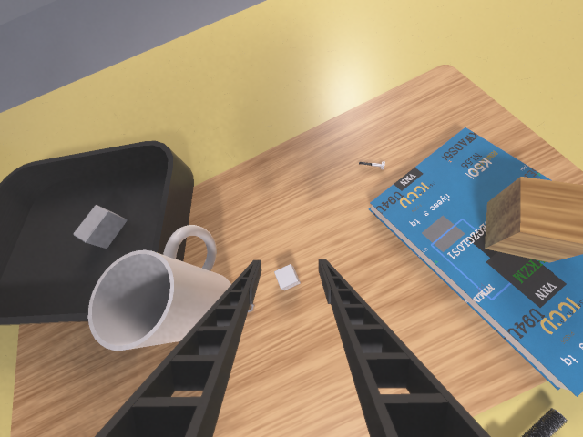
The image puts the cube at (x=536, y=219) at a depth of 0.177 m.
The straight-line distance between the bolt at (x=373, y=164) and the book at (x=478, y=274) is 0.153 m.
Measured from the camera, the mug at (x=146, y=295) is 0.224 m away.
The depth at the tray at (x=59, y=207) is 0.367 m.
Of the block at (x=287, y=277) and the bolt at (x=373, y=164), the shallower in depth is the block.
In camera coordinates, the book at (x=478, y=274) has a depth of 0.214 m.
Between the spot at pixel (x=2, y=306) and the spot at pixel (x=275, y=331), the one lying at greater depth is the spot at pixel (x=2, y=306).
